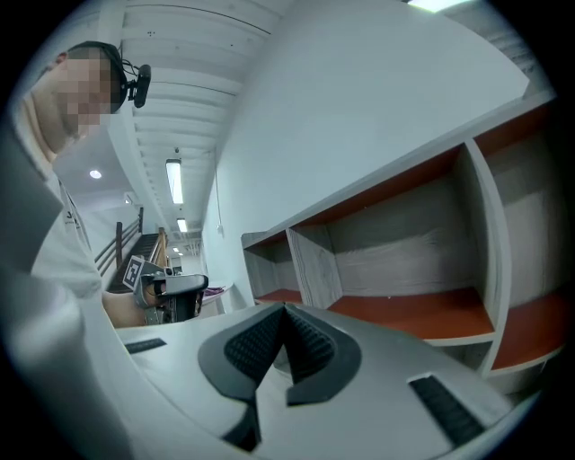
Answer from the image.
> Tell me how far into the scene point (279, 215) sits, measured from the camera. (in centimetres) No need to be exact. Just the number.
55
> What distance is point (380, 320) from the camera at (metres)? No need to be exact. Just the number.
0.17
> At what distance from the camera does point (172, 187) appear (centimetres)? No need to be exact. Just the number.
167
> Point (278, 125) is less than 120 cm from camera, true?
Yes
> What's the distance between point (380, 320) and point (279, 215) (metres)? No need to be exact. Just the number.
0.47
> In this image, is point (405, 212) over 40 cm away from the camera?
No
